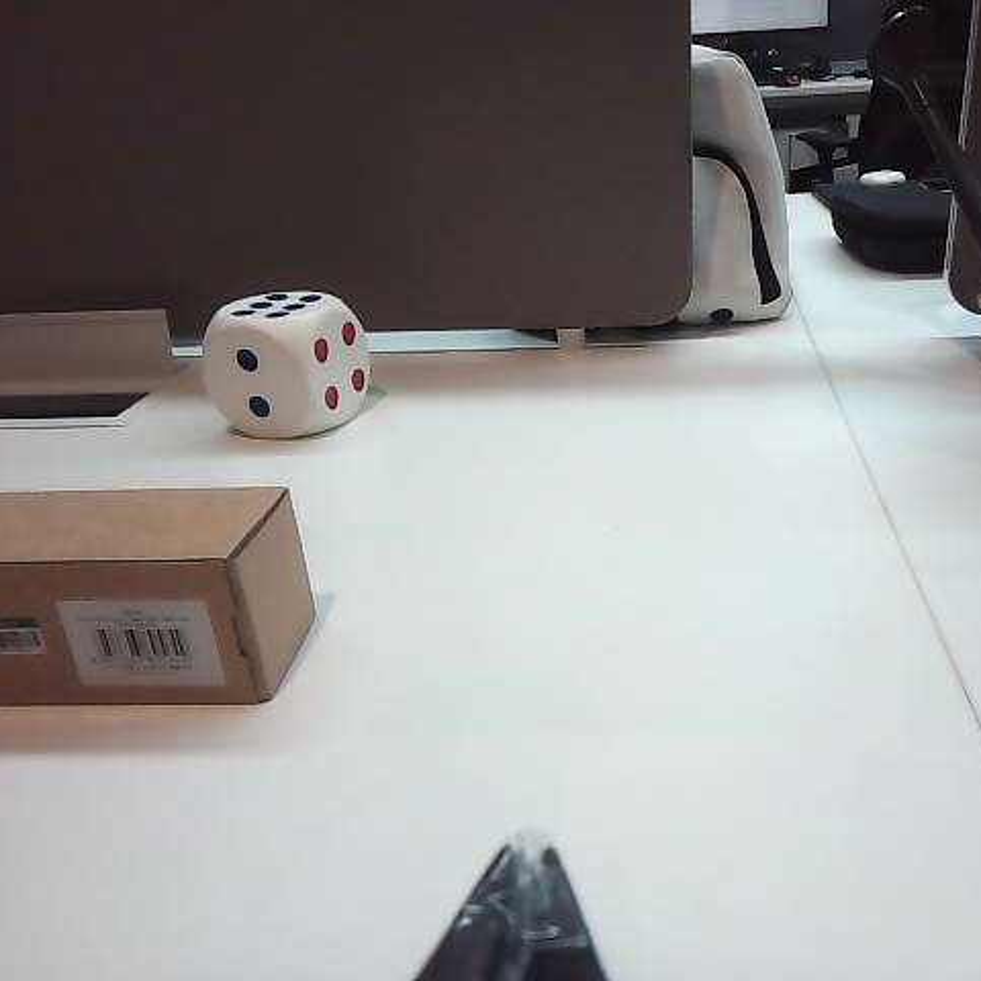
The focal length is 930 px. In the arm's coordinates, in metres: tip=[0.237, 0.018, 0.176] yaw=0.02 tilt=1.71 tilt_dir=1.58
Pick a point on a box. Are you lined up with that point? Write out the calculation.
Box: pixel (125, 591)
Going straight down, the gripper lands: below the image
Error right in the image: about -0.187 m
Error up in the image: about 0.234 m
Image right, in the arm's axes = (cos(yaw), sin(yaw)) = (cos(0.02), sin(0.02)) = (1.000, 0.020)
Image up, in the arm's axes = (-sin(yaw), cos(yaw)) = (-0.020, 1.000)
Move = error right * image right + error up * image up = -0.187 * (1.000, 0.020) + 0.234 * (-0.020, 1.000) = (-0.192, 0.230) m
New position = tip + move = (0.237, 0.018) + (-0.192, 0.230) = (0.045, 0.248) m
Length of the move = sqrt((-0.192)^2 + 0.230^2) = 0.300 m
Lined up (within 0.02 m)? 0.300 >= 0.02, so no
